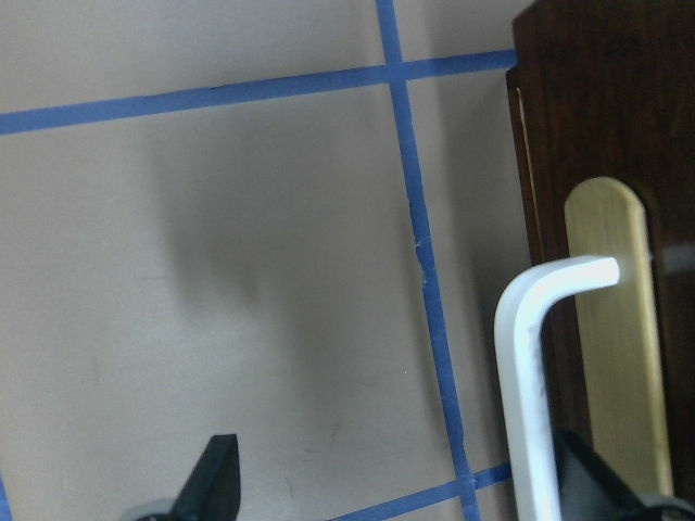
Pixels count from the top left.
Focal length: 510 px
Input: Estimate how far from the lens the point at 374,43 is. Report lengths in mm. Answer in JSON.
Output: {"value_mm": 272}
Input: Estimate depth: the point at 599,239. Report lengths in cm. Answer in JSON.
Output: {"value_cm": 19.3}
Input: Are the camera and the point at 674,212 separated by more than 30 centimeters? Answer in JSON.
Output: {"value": false}
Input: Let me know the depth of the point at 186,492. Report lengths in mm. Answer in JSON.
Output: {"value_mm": 116}
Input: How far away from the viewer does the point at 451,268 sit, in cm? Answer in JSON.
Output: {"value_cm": 29.8}
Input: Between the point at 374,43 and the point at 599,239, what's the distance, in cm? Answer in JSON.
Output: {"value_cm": 15.8}
